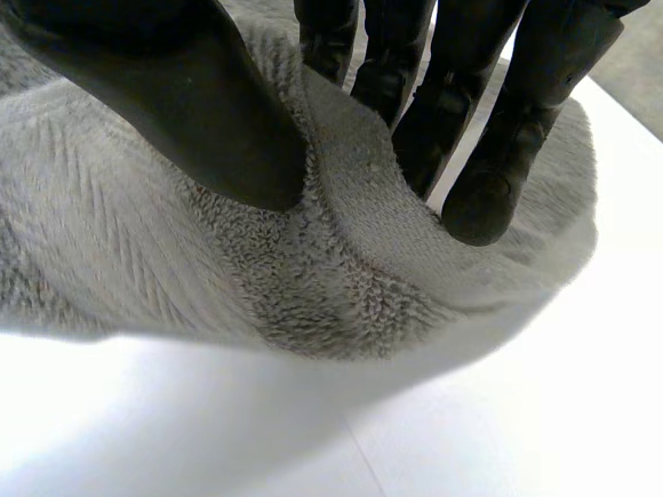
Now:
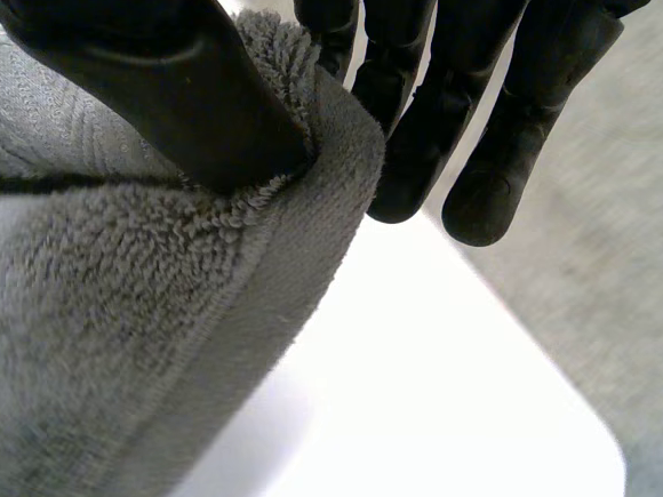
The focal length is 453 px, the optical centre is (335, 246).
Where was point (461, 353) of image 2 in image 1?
out of view
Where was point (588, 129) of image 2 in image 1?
out of view
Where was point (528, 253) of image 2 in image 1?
out of view
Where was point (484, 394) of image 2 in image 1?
out of view
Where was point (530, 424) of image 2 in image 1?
out of view
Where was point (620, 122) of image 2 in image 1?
out of view
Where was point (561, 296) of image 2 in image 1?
out of view
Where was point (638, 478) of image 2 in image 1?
out of view
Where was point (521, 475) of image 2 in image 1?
out of view
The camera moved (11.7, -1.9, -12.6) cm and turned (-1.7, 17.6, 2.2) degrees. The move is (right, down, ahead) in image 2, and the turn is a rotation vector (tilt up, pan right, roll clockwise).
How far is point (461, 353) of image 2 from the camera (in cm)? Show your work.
In image 1: out of view, so can't triangulate
Depth by eye ≈ 54.2 cm
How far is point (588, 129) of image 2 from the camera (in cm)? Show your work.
In image 1: out of view, so can't triangulate
Depth by eye ≈ 56.0 cm
